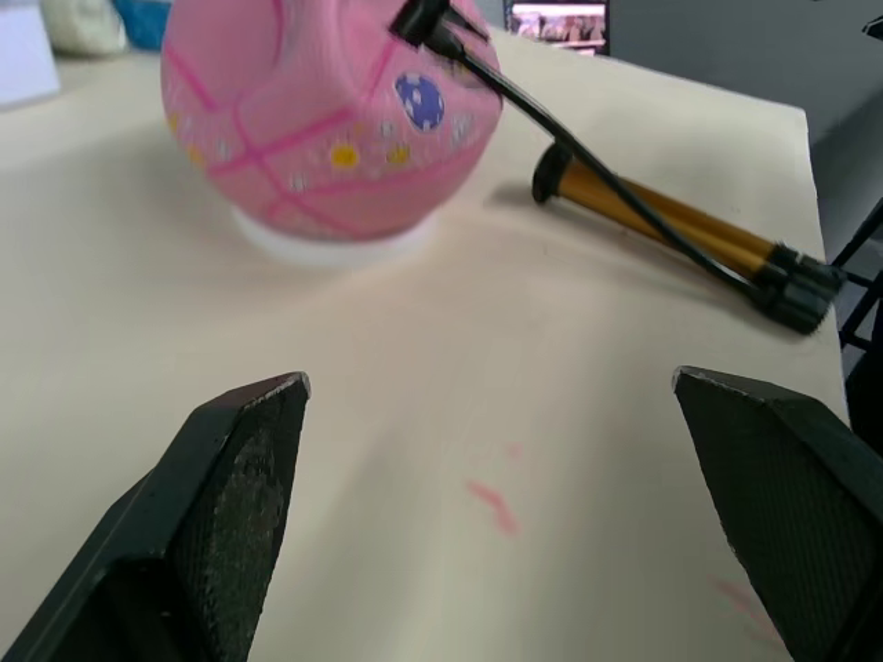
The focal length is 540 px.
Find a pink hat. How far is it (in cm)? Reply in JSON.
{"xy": [335, 131], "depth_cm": 19.9}
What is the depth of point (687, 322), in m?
0.280
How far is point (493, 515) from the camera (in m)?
0.179
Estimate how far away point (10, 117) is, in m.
0.352
